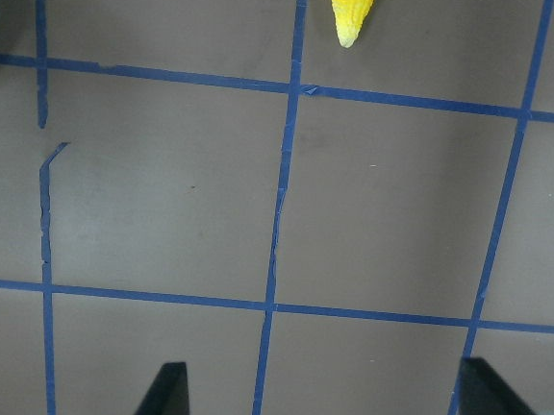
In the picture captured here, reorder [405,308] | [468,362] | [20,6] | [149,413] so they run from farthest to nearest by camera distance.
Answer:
[405,308] → [20,6] → [468,362] → [149,413]

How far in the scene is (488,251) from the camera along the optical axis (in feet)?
1.600

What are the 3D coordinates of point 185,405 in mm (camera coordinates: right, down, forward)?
(-29, 63, 142)

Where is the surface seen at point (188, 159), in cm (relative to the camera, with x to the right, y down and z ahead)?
(-9.1, -4.9, 46.0)

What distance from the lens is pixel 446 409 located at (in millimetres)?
540

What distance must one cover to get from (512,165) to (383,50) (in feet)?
0.600

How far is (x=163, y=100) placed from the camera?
1.458 feet

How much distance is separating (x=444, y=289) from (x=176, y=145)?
0.333 meters

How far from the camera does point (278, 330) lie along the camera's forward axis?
0.510 m

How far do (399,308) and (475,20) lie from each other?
0.311 m

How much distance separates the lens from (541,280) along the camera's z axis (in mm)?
497

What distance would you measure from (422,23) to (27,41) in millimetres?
378

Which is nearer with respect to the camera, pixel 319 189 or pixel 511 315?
pixel 319 189

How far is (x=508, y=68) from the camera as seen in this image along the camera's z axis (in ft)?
1.438

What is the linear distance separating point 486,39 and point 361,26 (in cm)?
12.4

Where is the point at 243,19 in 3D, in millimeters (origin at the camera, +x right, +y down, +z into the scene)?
(-31, -179, 426)

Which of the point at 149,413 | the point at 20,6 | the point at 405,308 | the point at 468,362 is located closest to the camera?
the point at 149,413

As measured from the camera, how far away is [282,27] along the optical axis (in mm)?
428

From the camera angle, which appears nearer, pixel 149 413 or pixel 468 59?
pixel 149 413

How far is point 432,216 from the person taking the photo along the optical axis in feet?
1.565

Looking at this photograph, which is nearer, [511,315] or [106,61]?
[106,61]

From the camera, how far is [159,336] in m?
0.511

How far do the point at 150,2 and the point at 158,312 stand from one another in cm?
32.2
